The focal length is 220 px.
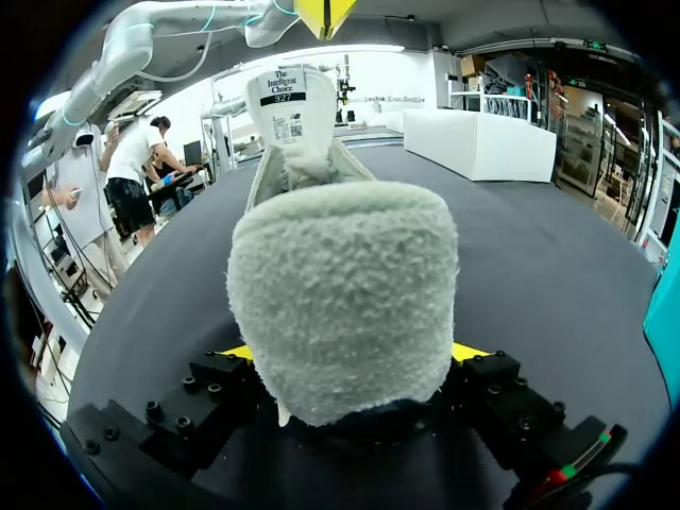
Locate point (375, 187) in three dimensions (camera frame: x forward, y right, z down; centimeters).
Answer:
(5.0, 0.4, -1.7)

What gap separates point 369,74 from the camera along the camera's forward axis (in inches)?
118.48

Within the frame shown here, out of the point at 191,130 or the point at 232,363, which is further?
the point at 191,130

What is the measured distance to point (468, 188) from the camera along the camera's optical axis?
34.8 centimetres

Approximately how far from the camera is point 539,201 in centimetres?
30.5

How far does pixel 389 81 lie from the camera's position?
10.262 feet

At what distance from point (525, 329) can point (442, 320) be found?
123 millimetres

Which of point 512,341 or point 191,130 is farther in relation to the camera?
point 191,130

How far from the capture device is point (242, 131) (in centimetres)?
343.5

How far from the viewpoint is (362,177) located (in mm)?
117

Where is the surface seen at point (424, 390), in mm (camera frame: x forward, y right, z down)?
(60, 22, 41)

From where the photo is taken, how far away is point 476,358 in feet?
0.233

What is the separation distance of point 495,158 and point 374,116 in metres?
2.188

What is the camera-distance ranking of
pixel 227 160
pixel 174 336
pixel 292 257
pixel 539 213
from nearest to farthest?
pixel 292 257, pixel 174 336, pixel 539 213, pixel 227 160

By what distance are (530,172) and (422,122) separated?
0.310 meters

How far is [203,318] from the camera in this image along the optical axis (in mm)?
159

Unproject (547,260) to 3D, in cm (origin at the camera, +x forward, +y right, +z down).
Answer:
(17.9, 21.0, -0.1)

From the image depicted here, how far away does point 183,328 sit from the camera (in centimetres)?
14.8

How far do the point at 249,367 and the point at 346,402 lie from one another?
44mm

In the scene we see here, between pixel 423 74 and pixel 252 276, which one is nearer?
pixel 252 276

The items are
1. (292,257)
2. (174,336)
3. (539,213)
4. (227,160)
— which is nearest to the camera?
(292,257)

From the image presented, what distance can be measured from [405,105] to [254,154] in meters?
3.391

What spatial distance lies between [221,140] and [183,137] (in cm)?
301.2
